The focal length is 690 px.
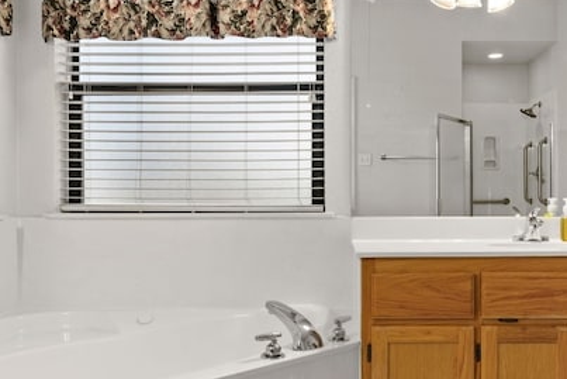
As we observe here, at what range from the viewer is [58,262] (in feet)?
9.99

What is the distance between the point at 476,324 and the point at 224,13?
5.38ft

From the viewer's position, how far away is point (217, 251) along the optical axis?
3.04m

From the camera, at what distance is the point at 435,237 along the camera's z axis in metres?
3.02

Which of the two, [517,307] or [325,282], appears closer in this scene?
[517,307]

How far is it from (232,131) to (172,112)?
0.96 ft

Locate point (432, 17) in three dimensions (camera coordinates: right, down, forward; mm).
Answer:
(652, -751, 3074)

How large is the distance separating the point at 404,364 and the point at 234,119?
135 centimetres

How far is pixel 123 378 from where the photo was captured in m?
2.63

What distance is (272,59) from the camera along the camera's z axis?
3174mm

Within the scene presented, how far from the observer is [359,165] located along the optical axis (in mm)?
3047

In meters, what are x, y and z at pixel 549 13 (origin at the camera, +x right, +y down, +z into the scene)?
(1.16, -0.77, 3.09)

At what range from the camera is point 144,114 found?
124 inches

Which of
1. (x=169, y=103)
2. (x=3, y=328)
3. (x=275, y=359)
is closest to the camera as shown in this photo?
(x=275, y=359)

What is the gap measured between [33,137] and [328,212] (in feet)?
4.50

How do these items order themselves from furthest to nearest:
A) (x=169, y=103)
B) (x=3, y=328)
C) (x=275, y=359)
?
(x=169, y=103) → (x=3, y=328) → (x=275, y=359)

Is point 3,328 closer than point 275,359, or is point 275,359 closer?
point 275,359

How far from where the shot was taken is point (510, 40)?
3.08m

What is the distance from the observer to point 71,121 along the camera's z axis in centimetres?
314

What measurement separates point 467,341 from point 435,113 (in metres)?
1.05

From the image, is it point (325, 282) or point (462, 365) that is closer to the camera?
point (462, 365)

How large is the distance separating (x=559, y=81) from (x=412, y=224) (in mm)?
903

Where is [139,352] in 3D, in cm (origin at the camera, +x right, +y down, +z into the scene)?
(-57, 65, 270)
